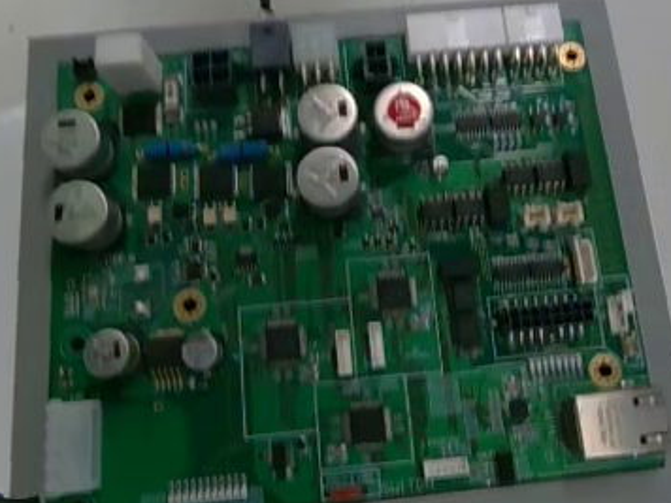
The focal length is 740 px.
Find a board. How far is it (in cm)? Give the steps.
Location: (475, 300)
Edges: (51, 299), (624, 250)
Size in the image = √((624 - 51)² + (299 - 250)²) = 575 px
Physical size ≈ 17.2 cm
Distance from the camera = focal length · physical size / size in the image = 740 · 17.2 / 575 = 22.1 cm
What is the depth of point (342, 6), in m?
0.401
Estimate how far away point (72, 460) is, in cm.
20.1
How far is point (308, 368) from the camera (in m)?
0.213
